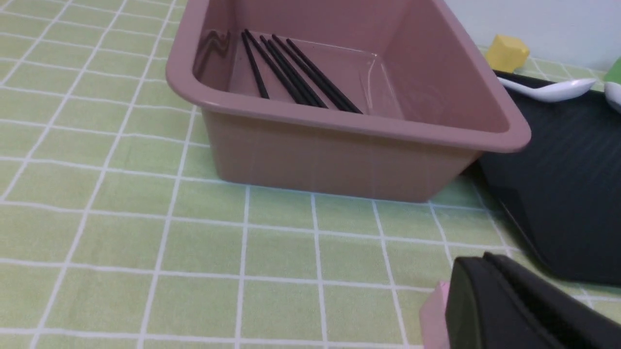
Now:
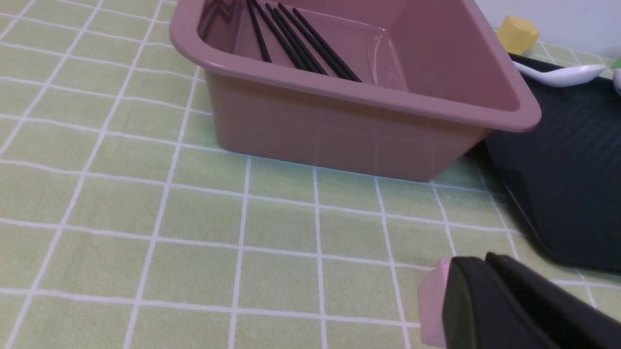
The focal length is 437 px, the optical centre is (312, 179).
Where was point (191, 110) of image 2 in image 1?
[190, 143]
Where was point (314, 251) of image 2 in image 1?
[315, 277]
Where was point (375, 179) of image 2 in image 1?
[373, 202]
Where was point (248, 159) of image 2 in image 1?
[247, 188]
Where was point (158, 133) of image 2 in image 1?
[158, 167]
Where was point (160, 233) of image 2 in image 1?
[162, 267]
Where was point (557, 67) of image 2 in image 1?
[548, 82]
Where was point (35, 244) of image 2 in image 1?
[40, 283]
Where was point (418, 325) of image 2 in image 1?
[421, 346]
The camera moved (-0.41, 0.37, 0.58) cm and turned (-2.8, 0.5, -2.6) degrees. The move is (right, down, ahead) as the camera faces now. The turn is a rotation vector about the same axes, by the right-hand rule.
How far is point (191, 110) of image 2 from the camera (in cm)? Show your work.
Same point in image 1: (190, 143)
Lens distortion: small
Corrected for the turn = (190, 143) rotated by (2.8, -0.5, 2.6) degrees = (187, 116)
Disparity in y = 116 - 110 = 6 px, too small to triangulate
Depth ≈ 32.6 cm
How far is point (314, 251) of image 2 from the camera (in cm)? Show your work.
Same point in image 1: (315, 277)
Lens distortion: small
Corrected for the turn = (315, 277) rotated by (2.8, -0.5, 2.6) degrees = (307, 255)
Disparity in x = 307 - 314 = -7 px, too small to triangulate
Depth ≈ 26.6 cm
